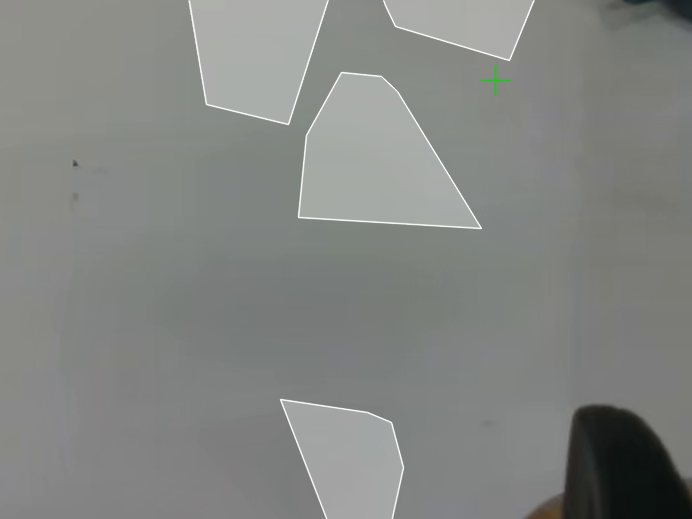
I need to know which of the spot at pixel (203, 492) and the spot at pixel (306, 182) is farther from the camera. The spot at pixel (306, 182)
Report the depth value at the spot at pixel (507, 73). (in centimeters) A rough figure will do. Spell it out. Fifty-six centimetres
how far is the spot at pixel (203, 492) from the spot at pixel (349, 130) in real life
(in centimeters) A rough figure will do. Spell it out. Twenty-one centimetres
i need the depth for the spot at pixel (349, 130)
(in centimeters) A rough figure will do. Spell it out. Fifty-five centimetres
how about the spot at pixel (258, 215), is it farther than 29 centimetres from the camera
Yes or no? Yes
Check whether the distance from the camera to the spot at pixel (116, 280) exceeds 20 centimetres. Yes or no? Yes
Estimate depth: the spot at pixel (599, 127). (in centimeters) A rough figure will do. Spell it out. Fifty-five centimetres
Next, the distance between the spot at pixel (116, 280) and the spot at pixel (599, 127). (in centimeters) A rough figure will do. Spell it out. Twenty-eight centimetres
